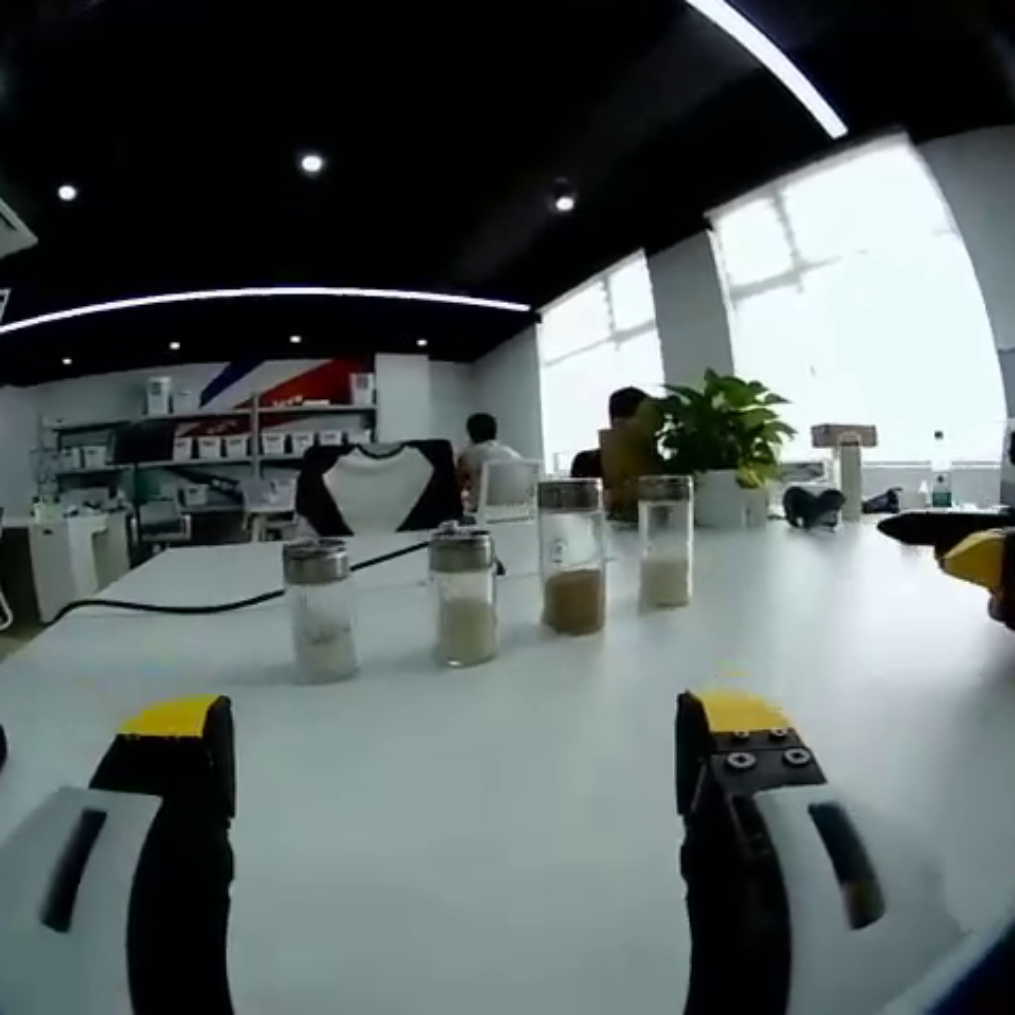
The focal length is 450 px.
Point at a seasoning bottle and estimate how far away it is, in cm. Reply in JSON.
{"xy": [567, 502], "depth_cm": 32.6}
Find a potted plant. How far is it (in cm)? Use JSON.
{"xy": [724, 432], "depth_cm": 85.2}
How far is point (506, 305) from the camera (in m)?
3.951
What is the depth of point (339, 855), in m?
0.114
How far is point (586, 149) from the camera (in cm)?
203.4
